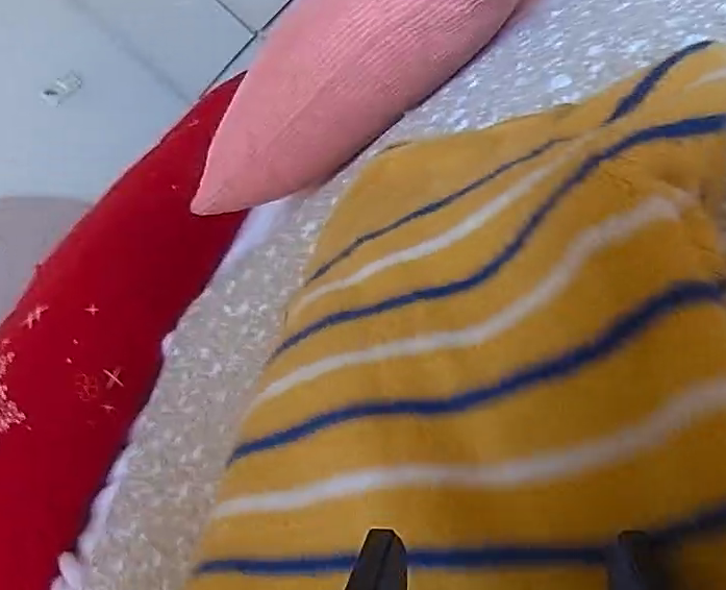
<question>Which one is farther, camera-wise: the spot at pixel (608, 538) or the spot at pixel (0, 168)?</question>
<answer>the spot at pixel (0, 168)</answer>
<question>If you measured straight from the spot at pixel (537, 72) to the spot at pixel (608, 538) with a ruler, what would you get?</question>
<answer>Straight line: 369 millimetres.</answer>
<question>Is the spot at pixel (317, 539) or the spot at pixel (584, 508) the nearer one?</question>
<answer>The spot at pixel (584, 508), it seems.</answer>
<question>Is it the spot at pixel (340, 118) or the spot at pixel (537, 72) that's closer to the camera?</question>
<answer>The spot at pixel (537, 72).</answer>
